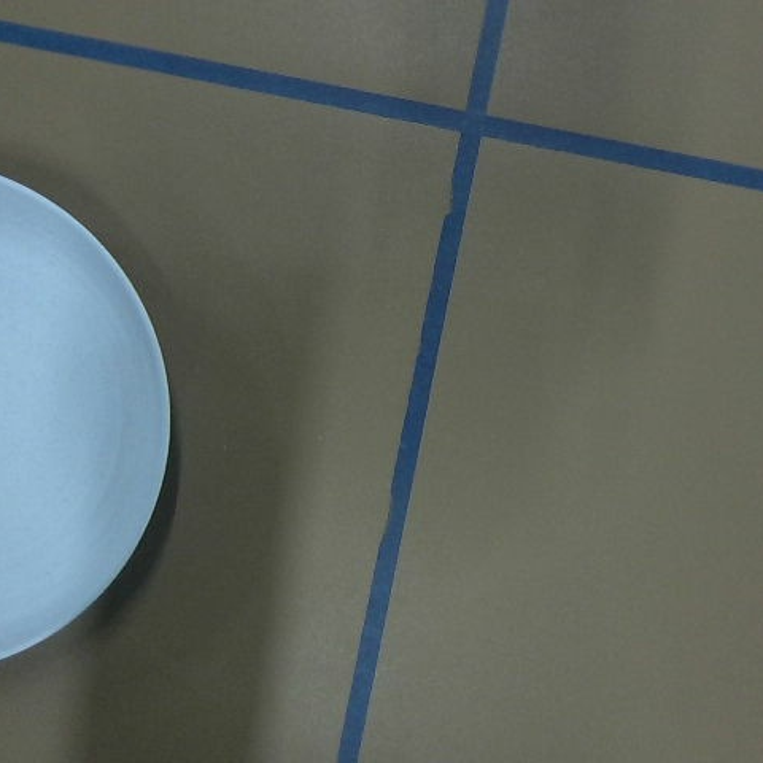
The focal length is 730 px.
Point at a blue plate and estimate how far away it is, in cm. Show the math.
Position in the image: (5, 414)
Edge pixels: (32, 191), (32, 646)
Size in the image = 646 − 191 = 455 px
Real size ≈ 20.6 cm
Distance from the camera = focal length × real size ÷ size in the image = 730 × 20.6 ÷ 455 = 33.1 cm
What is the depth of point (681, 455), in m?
0.36
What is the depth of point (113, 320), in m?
0.34
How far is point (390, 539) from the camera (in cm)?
35.7
